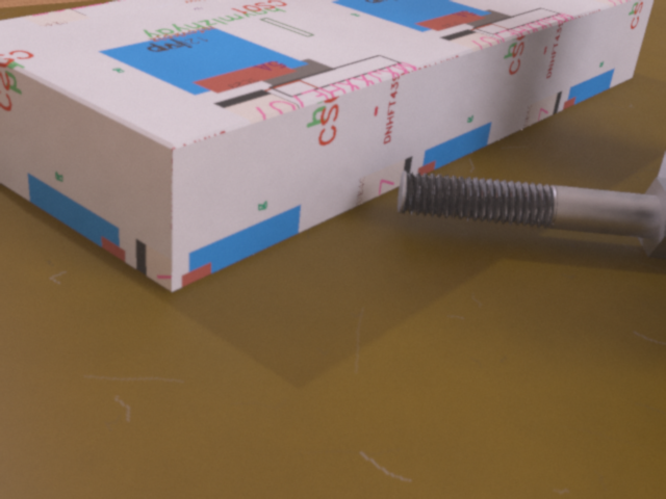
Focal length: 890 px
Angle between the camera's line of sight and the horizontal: 30°
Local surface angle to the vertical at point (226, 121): 89°
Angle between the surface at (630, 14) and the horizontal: 90°
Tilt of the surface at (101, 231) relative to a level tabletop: 90°
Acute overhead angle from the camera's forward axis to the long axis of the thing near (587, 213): 88°
